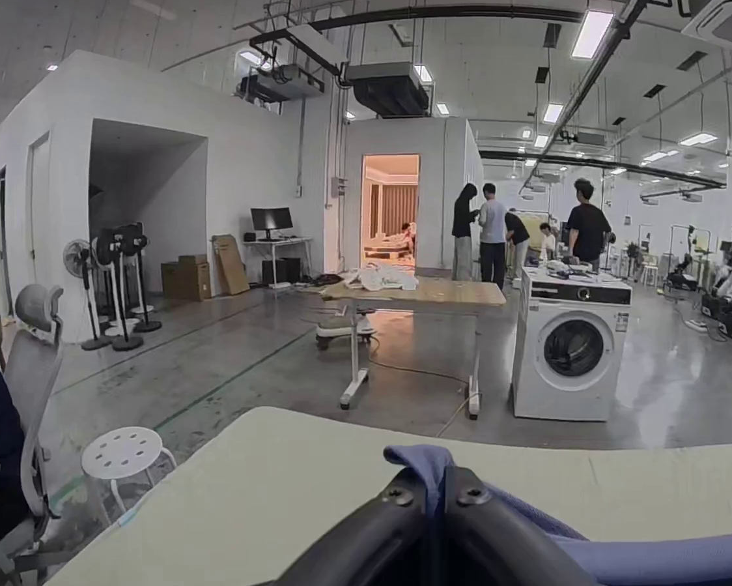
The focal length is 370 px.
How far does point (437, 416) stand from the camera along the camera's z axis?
81.32 inches

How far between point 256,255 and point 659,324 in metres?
6.265

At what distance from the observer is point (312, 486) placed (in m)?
0.740

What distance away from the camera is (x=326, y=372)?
2.738 m

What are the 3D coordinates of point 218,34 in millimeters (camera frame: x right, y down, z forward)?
(-3354, -5377, 6292)

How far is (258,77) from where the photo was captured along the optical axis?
5.398 m

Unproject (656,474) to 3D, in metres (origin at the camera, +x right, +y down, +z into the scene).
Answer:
(0.687, 0.446, 0.628)

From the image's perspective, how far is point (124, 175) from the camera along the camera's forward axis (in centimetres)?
559.8

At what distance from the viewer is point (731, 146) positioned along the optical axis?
4116mm

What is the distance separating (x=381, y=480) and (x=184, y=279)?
5201mm

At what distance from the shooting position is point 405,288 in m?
2.116

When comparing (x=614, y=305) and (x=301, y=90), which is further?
(x=301, y=90)

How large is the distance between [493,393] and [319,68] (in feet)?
20.558

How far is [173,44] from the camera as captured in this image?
633.8 centimetres

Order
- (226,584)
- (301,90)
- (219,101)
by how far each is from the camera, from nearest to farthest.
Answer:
(226,584) < (219,101) < (301,90)

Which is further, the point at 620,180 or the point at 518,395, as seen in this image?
the point at 620,180

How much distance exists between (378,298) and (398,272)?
29.3 cm

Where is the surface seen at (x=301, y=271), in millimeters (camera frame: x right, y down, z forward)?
(-1182, -391, 6674)

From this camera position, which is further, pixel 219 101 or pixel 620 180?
pixel 620 180

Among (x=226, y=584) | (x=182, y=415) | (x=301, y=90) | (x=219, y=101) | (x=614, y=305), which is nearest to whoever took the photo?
(x=226, y=584)

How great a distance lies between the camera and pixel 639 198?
6033 mm

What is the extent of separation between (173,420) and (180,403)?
225 mm

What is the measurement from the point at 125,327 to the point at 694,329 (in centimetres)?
674.7
